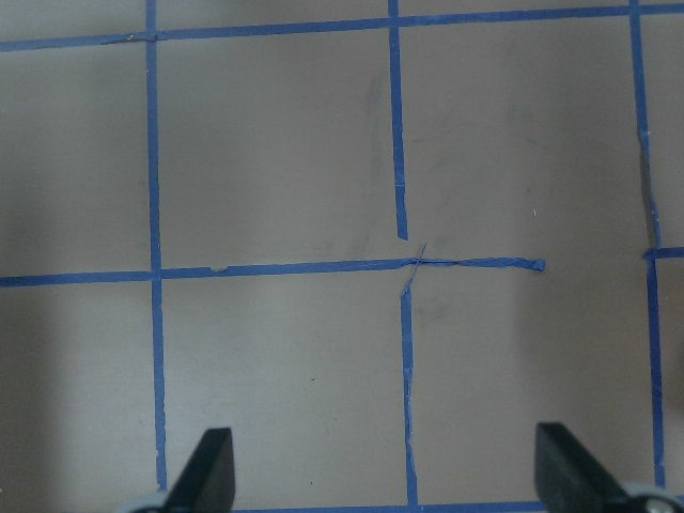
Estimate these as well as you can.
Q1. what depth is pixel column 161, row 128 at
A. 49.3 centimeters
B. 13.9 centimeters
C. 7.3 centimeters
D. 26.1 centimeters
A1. A.

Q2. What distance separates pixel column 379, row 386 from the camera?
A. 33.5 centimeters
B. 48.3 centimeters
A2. B.

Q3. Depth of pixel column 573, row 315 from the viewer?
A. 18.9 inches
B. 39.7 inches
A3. A.

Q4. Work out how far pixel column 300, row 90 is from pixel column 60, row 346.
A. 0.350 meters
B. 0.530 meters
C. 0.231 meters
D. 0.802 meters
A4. A.

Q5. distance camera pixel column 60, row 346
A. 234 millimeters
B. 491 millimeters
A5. B.

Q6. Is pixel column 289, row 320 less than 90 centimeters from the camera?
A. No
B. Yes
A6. B.

